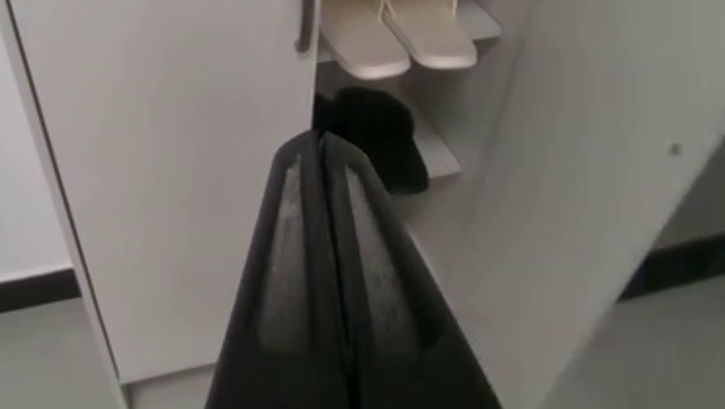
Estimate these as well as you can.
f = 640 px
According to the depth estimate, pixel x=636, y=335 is 120 cm from the camera.
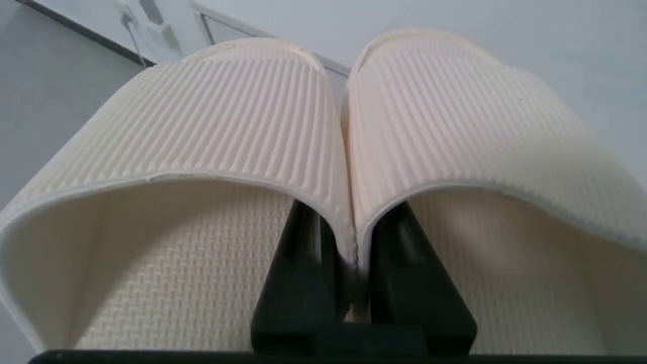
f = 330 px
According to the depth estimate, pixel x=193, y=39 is 76 cm from the camera.
